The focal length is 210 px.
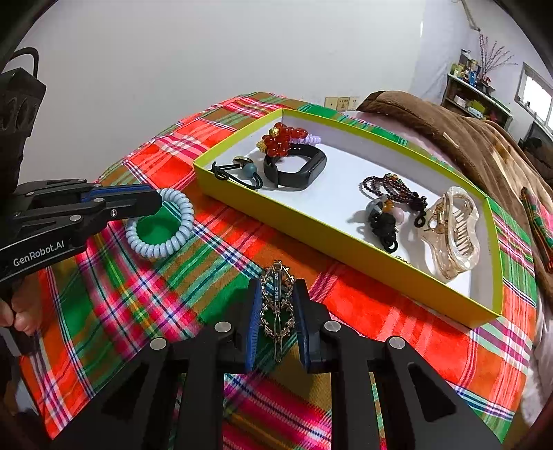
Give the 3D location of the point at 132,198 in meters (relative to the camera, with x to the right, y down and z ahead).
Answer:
(-0.095, -0.022, 0.118)

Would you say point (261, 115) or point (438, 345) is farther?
point (261, 115)

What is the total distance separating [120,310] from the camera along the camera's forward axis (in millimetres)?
120

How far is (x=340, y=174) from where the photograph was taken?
20.2cm

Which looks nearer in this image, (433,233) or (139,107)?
(433,233)

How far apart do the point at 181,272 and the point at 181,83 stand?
0.801m

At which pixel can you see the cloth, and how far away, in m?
(380, 312), 0.121 m

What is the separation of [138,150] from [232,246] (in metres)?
0.236

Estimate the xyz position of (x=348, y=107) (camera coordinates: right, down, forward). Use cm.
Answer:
(43.2, -73.2, 103.6)

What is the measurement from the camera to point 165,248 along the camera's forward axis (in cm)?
12.5

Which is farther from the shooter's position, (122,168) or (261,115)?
(261,115)

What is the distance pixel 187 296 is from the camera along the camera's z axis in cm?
13.1

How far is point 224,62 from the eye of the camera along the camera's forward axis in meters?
0.611

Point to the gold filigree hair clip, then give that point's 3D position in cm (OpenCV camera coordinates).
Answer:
(277, 305), at (0.2, 4.3, 12.0)

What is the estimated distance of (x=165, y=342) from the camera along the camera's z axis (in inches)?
2.52

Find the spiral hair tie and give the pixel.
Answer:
(162, 225)

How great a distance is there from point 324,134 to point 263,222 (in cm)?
14.7

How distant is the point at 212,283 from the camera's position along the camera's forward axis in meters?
0.137

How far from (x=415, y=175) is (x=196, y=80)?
81.2 cm

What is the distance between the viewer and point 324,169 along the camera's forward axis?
20.6cm
